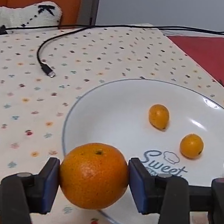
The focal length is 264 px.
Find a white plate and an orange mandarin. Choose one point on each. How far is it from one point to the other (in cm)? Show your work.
White plate: pixel (108, 106), depth ≈ 28.1 cm
Orange mandarin: pixel (94, 175), depth ≈ 13.7 cm
Offset in the image plane ≈ 3.7 cm
Depth offset = 28.1 - 13.7 = 14.4 cm
Straight-line distance = sqrt(offset in the image plane^2 + depth offset^2) = sqrt(3.7^2 + 14.4^2) = 14.9 cm
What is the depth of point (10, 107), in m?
0.293
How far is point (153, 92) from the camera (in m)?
0.306
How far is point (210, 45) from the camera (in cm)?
55.2
